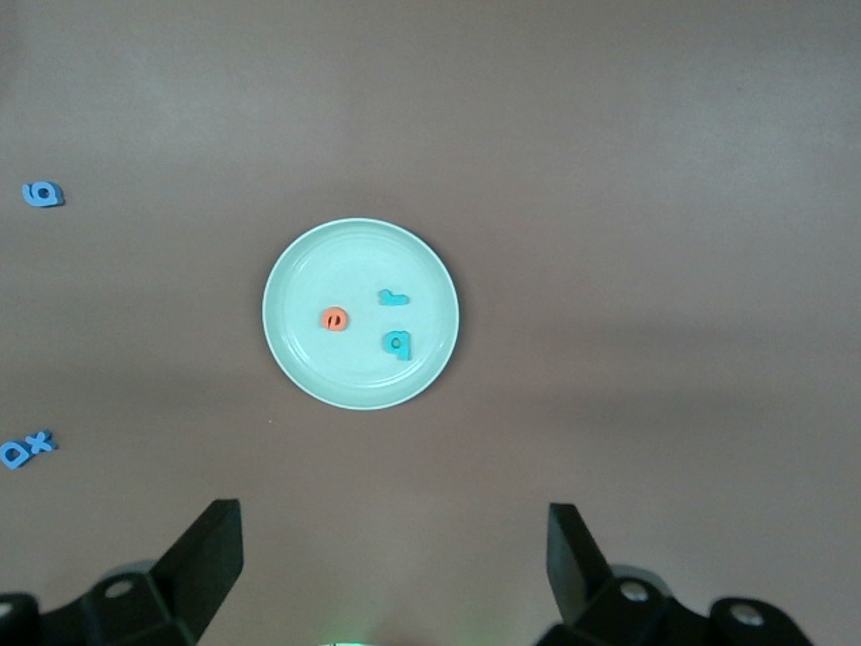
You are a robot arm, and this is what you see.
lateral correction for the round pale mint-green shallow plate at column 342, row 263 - left: 7.9 cm
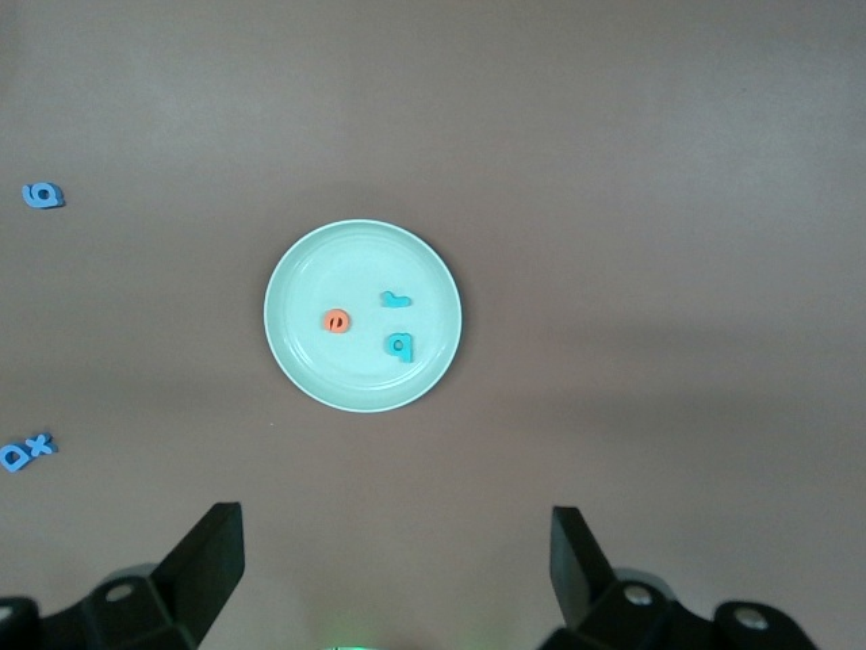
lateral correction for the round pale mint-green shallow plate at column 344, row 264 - left: 7.9 cm
